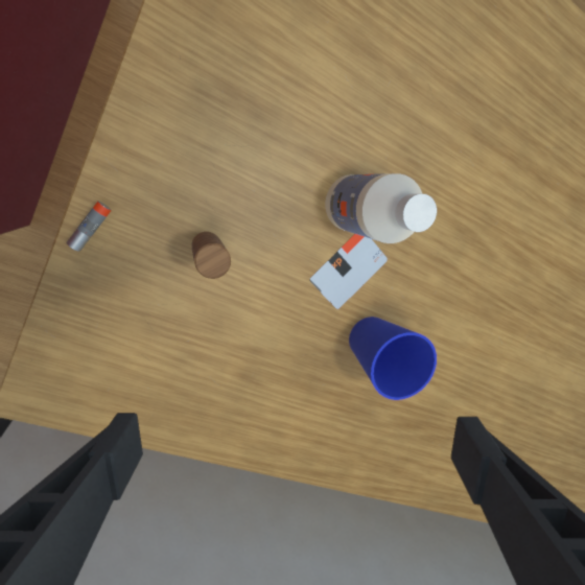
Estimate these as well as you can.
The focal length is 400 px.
Checking: how far is the card at pixel 348,270 from my camera right now, in metres? A rough figure will do.
approx. 0.47m

Does pixel 423,102 appear closer to the camera than the bottle at pixel 379,206 in this picture? Write 1 for yes and 0 for no.
0

How far is the cylinder at pixel 210,255 from the battery at pixel 89,226, in metres? A rough figure will do.
approx. 0.13m

